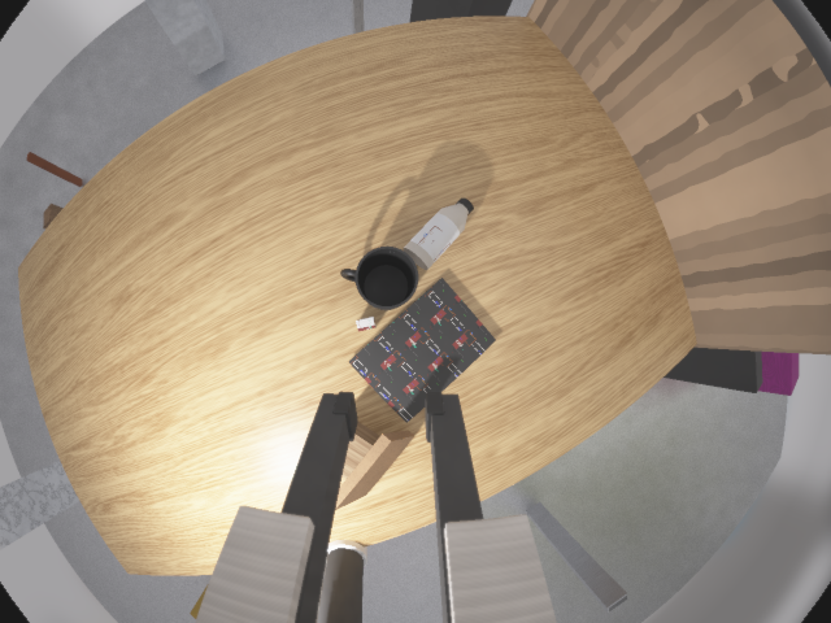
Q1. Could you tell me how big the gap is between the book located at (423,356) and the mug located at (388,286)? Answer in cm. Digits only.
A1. 1

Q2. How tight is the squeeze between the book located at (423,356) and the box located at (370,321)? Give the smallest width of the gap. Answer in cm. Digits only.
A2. 1

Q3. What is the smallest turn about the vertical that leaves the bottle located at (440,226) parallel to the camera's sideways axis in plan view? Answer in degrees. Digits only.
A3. 49

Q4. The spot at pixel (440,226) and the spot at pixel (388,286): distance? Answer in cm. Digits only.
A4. 13

